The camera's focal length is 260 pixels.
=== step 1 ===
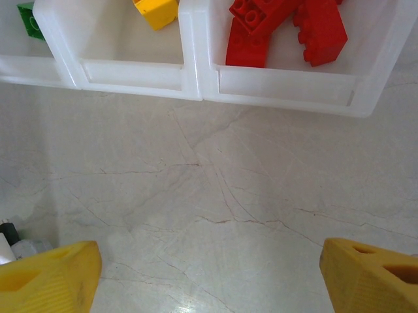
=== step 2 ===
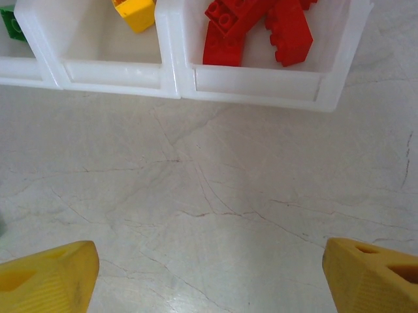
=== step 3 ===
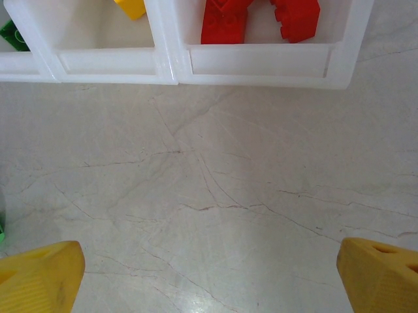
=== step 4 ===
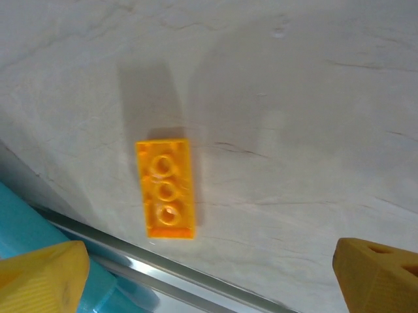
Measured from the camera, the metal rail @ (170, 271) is 0.183 meters away.
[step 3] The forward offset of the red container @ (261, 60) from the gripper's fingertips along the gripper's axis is 0.111 meters.
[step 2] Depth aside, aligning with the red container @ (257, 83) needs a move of 0.036 meters to the right and 0.038 meters up.
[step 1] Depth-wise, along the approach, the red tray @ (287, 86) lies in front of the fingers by 0.111 meters.
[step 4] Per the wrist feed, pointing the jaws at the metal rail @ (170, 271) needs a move down.
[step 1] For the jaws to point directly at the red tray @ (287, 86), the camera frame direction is up.
